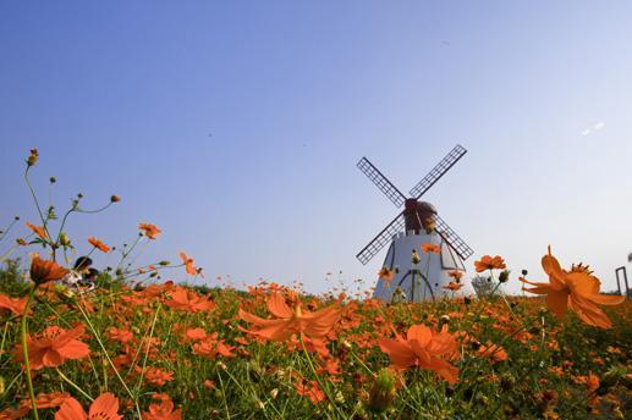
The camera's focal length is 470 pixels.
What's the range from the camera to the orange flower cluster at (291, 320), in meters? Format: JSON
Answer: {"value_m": 0.274}
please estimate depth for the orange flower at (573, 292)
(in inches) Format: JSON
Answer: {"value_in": 12.0}
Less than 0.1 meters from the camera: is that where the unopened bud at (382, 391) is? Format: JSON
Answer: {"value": false}
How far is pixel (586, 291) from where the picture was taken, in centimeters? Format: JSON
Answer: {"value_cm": 30.4}
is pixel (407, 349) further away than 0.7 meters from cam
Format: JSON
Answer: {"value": false}
